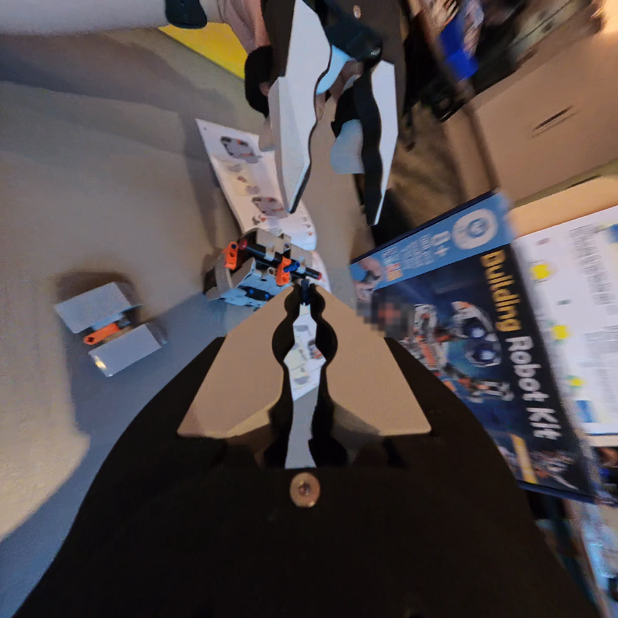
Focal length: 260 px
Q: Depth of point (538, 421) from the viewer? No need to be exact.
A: Approx. 27 cm
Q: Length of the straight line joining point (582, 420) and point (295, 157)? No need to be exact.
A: Approx. 49 cm
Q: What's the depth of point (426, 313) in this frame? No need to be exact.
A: Approx. 35 cm
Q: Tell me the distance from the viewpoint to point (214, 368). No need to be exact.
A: Approx. 8 cm
